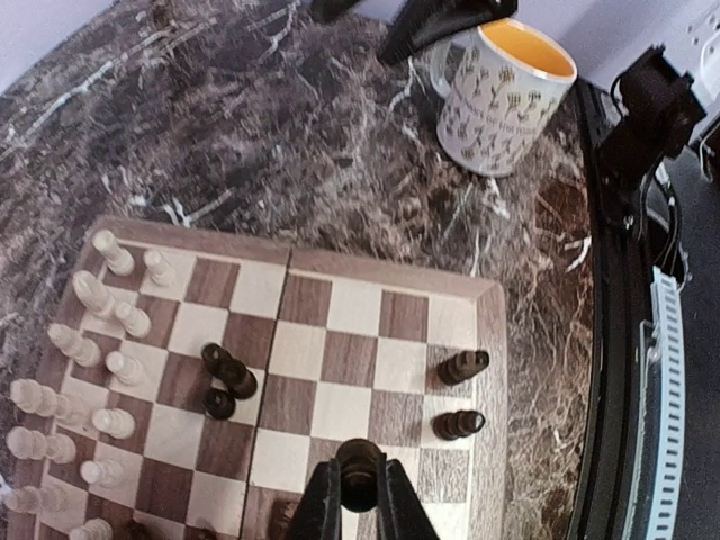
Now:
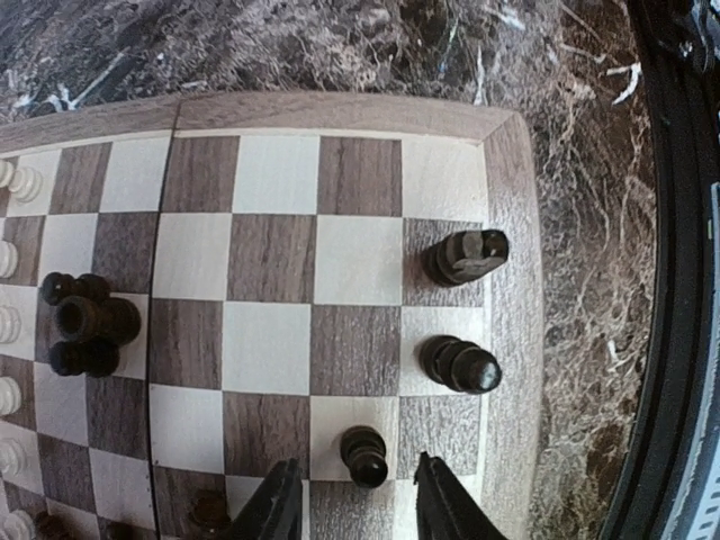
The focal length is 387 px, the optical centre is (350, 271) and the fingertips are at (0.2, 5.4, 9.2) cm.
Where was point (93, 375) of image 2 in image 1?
[213, 417]
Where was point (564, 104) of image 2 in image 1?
[530, 272]
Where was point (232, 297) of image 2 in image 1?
[323, 379]
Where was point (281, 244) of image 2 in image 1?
[356, 351]
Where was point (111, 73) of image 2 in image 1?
[222, 205]
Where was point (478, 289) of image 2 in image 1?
[468, 387]
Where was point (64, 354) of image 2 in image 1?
[214, 398]
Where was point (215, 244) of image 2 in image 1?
[314, 346]
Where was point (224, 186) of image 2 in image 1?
[322, 311]
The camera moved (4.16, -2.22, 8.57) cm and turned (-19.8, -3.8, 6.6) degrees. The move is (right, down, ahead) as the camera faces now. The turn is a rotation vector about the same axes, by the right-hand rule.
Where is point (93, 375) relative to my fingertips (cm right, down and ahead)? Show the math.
In image 1: (213, 417)
Lens distortion: too large to triangulate
Depth by eye: about 11.1 cm
Right of the camera: about -8.9 cm
Down from the camera: about 3.6 cm
Offset = (right, down, depth) - fingertips = (-8.9, 3.6, 11.1) - (0.2, 5.4, 9.2) = (-9.1, -1.8, 1.9) cm
Would closing now pinch that exact spot? no
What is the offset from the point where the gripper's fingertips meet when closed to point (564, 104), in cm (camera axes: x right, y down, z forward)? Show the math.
In image 1: (530, 272)
Lens distortion: too large to triangulate
Depth by eye: about 17.2 cm
Right of the camera: about 11.4 cm
Down from the camera: about -9.0 cm
Offset = (right, down, depth) - fingertips = (11.4, -9.0, 17.2) - (0.2, 5.4, 9.2) = (11.2, -14.4, 8.0) cm
Would closing now pinch that exact spot? no
